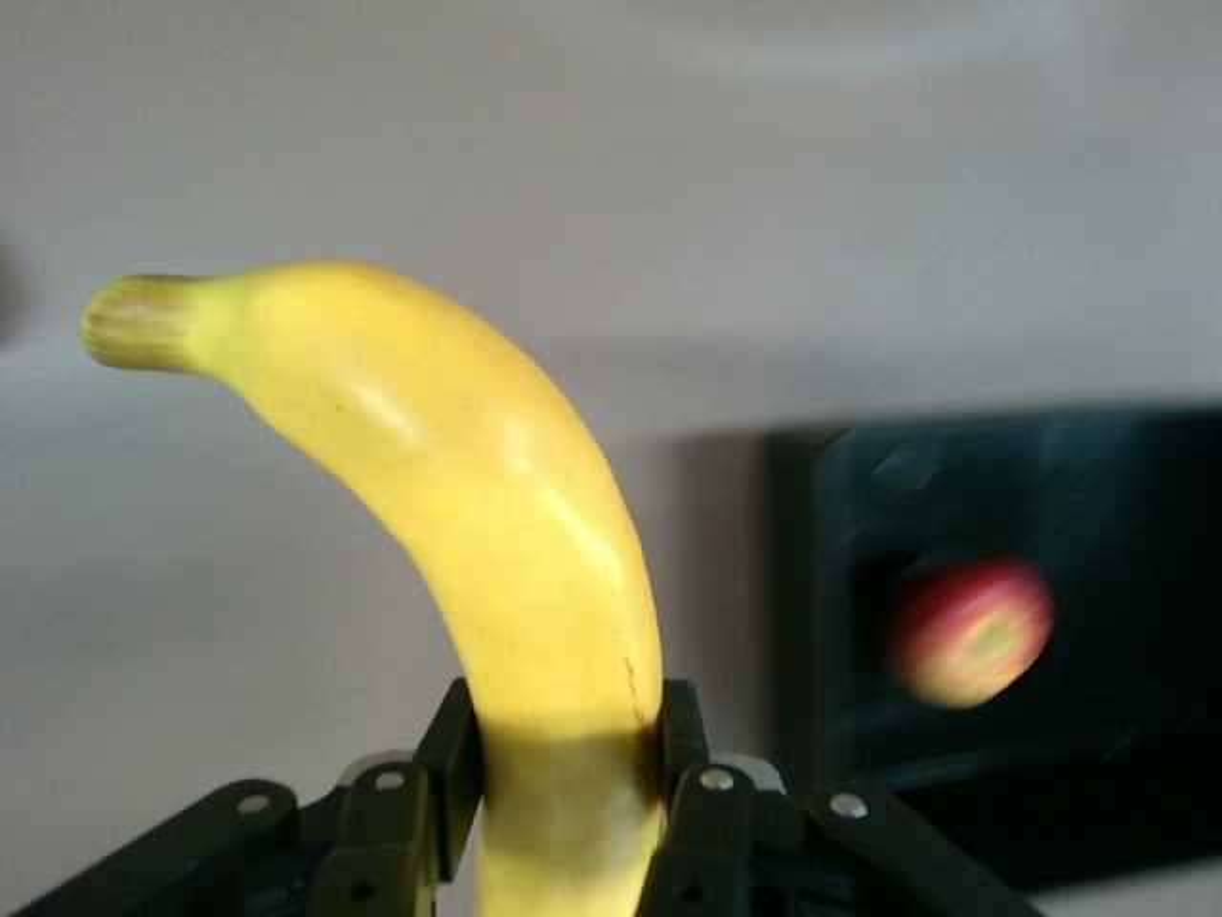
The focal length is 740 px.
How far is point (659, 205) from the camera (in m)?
0.378
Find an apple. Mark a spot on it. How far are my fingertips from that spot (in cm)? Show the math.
Where the fingertips would meet: at (570, 746), depth ≈ 16.4 cm
Apple: at (969, 625), depth ≈ 37.1 cm
Forward = object depth - fingertip depth = 37.1 - 16.4 = 20.7 cm
Right of the fingertips ≈ 18.8 cm
Down from the fingertips ≈ 1.8 cm
Distance = √(forward² + right² + down²) = √(20.7² + 18.8² + 1.8²) = 28.0 cm
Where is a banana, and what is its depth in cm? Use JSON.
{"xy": [371, 371], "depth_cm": 11.5}
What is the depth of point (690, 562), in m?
0.406
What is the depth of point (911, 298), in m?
0.409
